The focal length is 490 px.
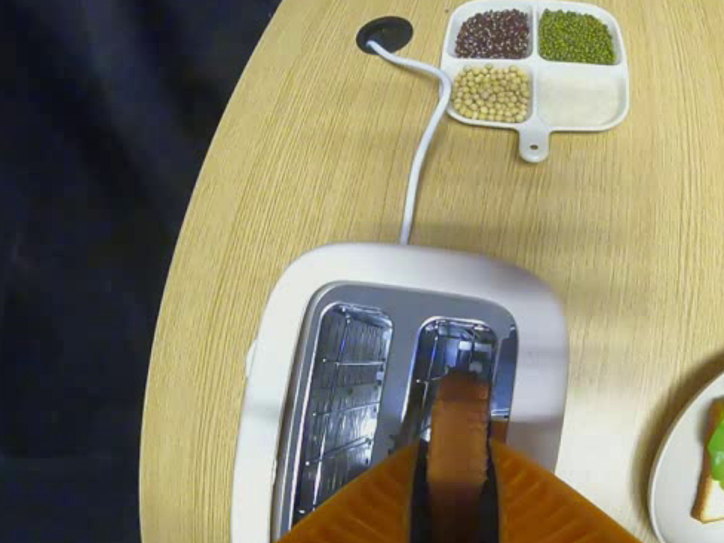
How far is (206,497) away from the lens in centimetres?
35.4

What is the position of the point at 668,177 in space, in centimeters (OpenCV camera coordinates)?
(23.9, -8.6, 32.3)

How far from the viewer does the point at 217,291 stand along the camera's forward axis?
405 millimetres

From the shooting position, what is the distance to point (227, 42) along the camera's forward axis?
0.787 metres

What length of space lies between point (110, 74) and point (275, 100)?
0.455m

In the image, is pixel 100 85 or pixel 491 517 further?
pixel 100 85

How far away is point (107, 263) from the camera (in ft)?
2.519

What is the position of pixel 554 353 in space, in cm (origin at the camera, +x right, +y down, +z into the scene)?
(6.9, 3.5, 16.5)

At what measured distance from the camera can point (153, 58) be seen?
0.713 meters

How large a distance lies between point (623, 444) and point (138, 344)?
78.6 cm

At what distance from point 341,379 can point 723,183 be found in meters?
0.341

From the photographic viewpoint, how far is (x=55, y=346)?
2.133 feet

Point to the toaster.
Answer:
(401, 350)

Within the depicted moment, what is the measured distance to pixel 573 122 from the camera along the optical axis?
0.341 meters

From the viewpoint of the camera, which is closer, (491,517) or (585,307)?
(491,517)

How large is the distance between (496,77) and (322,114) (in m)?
0.162

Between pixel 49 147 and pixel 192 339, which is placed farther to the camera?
pixel 49 147

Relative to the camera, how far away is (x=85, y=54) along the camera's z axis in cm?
63.1

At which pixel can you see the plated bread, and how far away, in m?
(711, 500), 0.237 m

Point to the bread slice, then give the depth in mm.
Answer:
(457,462), 114 mm
